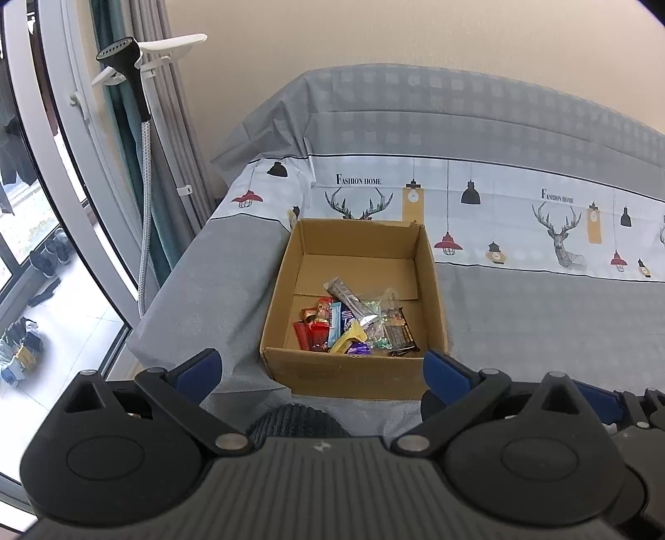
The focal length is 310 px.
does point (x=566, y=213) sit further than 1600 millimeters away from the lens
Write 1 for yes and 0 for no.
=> 0
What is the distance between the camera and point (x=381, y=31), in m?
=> Point (x=381, y=31) sits about 0.715 meters away.
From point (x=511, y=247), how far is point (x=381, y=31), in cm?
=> Just about 75.5 centimeters.
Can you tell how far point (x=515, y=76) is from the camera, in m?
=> It's 0.687 meters away.
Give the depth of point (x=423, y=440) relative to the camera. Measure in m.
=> 0.060 meters from the camera.
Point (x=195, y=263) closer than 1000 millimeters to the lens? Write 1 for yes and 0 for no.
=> 1
